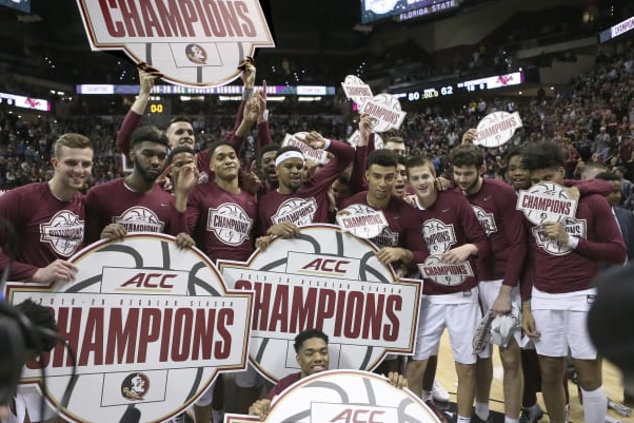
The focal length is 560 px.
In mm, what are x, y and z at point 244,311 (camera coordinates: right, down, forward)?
(-401, 556, 3128)

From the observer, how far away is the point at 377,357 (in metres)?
3.34

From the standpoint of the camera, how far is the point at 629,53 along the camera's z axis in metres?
18.3

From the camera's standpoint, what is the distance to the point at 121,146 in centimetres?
365

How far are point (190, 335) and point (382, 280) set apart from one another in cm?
117

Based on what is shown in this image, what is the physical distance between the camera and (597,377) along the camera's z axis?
10.8 feet

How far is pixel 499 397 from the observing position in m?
4.67

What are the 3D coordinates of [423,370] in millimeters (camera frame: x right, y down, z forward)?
(668, 995, 3533)

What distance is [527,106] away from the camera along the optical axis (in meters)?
23.9

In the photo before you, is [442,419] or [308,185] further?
[308,185]

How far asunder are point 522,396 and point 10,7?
2481 cm

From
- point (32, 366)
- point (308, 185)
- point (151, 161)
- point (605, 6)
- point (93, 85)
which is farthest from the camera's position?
point (93, 85)

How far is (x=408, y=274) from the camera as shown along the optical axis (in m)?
3.79

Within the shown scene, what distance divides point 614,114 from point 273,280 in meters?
14.1

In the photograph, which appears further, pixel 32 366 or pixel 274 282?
pixel 274 282

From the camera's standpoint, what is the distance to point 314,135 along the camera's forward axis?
3.94 m

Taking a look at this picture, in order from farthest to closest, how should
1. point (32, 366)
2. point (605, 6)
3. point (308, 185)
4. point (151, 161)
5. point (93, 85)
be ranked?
point (93, 85)
point (605, 6)
point (308, 185)
point (151, 161)
point (32, 366)

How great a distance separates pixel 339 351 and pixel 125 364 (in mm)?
1197

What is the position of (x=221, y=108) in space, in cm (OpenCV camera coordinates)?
(-511, -554, 3023)

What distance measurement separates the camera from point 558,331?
338 cm

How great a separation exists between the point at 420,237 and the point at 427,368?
110 cm

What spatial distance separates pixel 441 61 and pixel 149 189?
93.2ft
